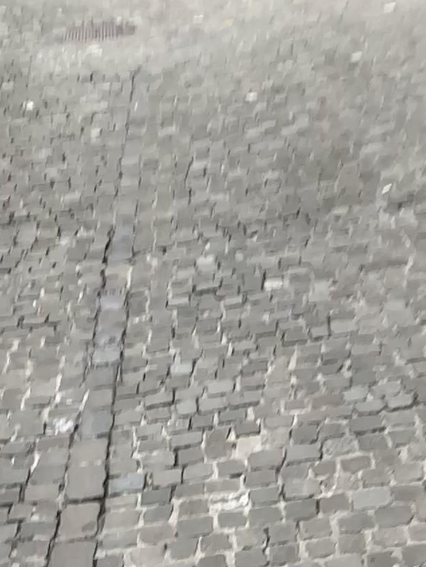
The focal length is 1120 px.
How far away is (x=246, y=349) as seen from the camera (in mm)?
3982

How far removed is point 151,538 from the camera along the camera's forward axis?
2933 millimetres

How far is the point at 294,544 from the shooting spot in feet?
9.26

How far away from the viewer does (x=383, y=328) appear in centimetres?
400

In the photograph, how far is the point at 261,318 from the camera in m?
4.23

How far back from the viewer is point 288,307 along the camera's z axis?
430 centimetres
